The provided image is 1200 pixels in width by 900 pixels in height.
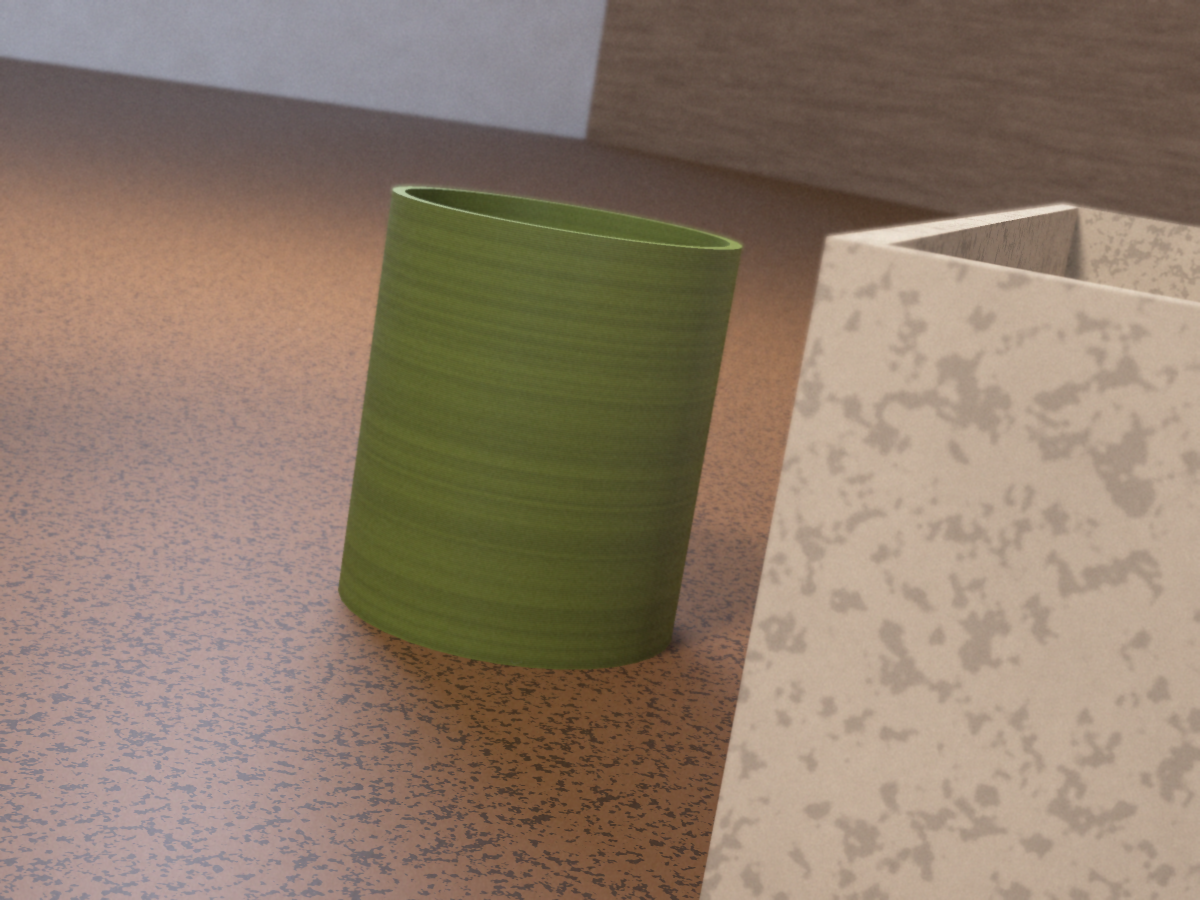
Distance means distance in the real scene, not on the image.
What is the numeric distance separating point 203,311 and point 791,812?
25.51 inches

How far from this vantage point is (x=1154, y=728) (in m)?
0.168

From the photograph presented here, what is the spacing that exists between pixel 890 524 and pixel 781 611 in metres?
0.015

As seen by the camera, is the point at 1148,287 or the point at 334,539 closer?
the point at 334,539

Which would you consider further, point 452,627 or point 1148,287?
point 1148,287

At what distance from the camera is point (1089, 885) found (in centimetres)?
17.3

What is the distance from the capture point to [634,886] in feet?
0.935

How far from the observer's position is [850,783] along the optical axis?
0.179 meters

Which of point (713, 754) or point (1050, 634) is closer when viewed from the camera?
point (1050, 634)

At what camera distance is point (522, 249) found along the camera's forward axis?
363 mm

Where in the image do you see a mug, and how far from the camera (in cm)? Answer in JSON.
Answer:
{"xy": [533, 428], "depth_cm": 37.0}

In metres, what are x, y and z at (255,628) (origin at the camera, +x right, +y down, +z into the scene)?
(-0.079, 0.041, 0.378)

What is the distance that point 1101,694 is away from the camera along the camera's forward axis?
0.169 metres

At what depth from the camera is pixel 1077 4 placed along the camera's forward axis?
3.356 meters

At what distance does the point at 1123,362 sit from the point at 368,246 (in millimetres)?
1030

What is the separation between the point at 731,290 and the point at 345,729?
0.140m

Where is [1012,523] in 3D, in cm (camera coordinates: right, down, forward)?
(4.2, 0.8, 17.0)

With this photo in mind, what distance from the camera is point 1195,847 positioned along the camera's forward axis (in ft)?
0.553
